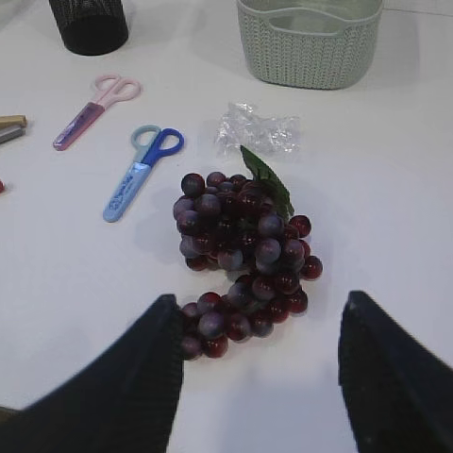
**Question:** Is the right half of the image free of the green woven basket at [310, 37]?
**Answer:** no

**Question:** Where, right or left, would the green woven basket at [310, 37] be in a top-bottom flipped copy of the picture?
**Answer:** right

